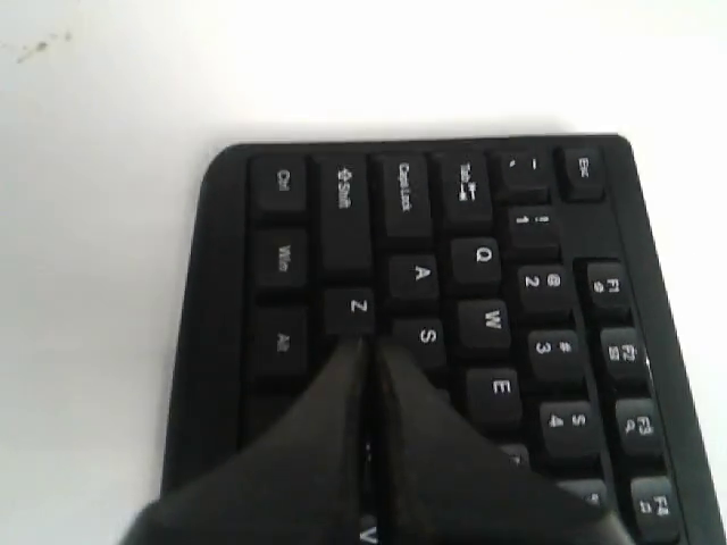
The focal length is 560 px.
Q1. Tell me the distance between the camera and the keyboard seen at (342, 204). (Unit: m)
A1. 0.168

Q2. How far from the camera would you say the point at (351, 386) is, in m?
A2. 0.092

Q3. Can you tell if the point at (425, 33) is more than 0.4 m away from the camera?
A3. no

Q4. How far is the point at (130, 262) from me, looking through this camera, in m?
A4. 0.176

